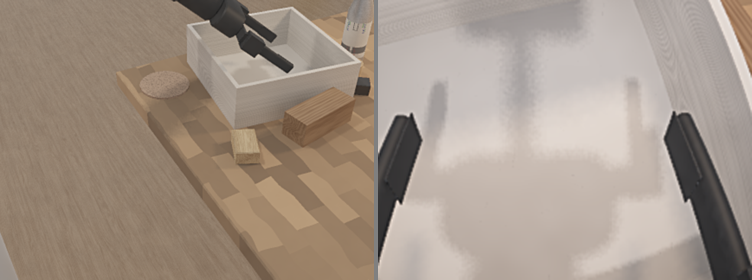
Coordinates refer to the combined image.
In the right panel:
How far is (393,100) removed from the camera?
17.4 cm

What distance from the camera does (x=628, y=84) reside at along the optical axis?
0.19m

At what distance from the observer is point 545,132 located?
0.600 feet

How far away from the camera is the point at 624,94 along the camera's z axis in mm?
190

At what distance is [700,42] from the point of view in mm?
141

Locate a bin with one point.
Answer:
(521, 154)

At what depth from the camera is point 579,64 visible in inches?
7.40

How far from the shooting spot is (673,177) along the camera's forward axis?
7.46 inches
